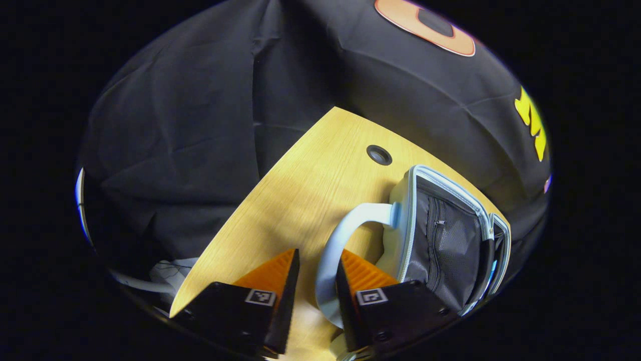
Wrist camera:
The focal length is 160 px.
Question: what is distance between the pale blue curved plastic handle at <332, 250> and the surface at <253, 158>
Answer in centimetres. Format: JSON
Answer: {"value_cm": 44.7}

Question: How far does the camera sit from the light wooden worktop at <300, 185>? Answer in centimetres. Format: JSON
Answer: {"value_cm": 21.6}

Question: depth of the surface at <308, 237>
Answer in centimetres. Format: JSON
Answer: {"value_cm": 17.8}

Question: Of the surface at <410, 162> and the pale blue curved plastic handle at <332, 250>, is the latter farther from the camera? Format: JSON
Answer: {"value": false}

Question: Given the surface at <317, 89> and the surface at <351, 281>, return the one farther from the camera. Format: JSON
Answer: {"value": "surface at <317, 89>"}

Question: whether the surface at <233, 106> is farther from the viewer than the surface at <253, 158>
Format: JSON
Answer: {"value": false}

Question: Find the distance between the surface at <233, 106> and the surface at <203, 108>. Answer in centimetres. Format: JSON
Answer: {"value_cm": 8.1}

